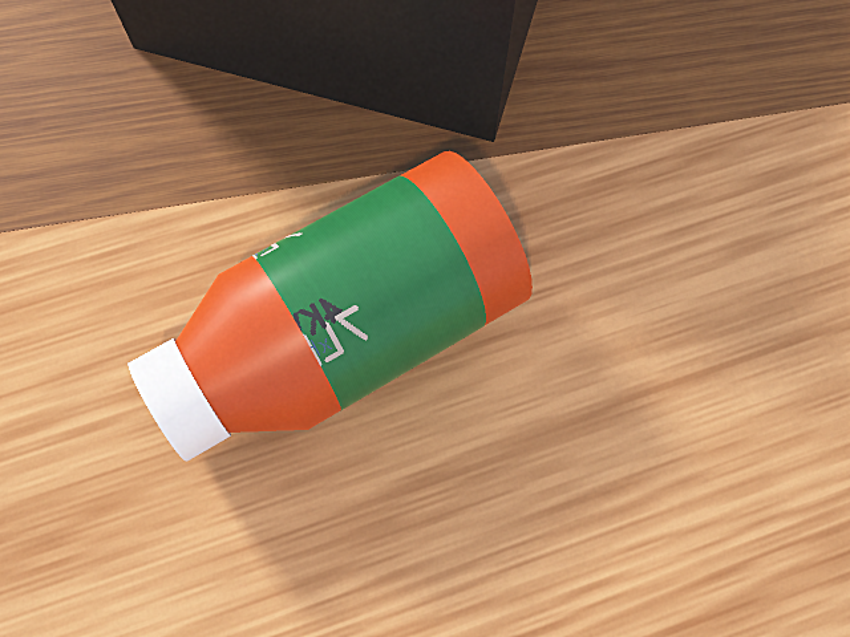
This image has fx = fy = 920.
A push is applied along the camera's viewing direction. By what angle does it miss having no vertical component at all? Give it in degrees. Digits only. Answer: 70
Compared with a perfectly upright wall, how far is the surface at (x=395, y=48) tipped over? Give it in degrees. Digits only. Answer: 0
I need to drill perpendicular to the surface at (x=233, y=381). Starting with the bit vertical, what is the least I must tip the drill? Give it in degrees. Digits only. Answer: 39
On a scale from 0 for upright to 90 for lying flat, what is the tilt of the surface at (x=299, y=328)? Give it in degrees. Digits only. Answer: 72
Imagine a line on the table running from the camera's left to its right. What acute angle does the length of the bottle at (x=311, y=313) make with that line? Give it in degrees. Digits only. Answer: 32
